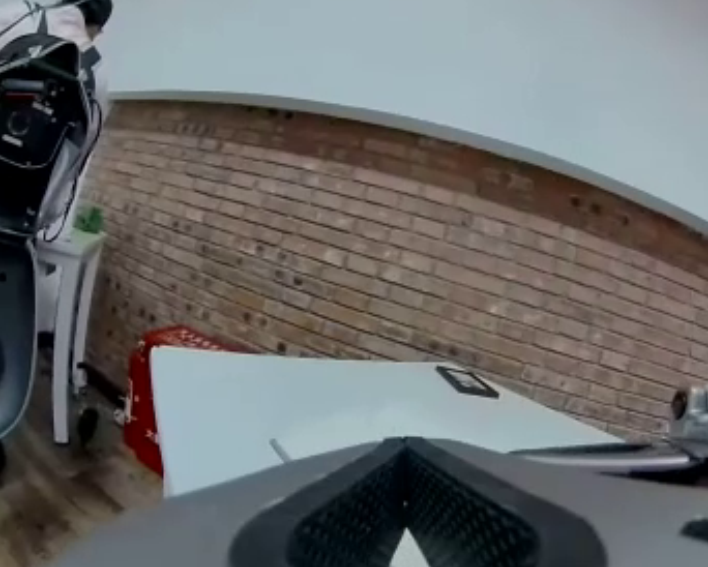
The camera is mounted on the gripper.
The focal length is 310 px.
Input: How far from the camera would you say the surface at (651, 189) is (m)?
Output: approximately 0.664 metres
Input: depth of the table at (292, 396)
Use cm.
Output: approximately 45.5 centimetres
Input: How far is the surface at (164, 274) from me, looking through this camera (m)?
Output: approximately 1.241 metres
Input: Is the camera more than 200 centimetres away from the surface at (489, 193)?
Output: no
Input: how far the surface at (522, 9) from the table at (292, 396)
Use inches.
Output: approximately 52.2 inches
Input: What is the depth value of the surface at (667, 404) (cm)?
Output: approximately 72.8 centimetres
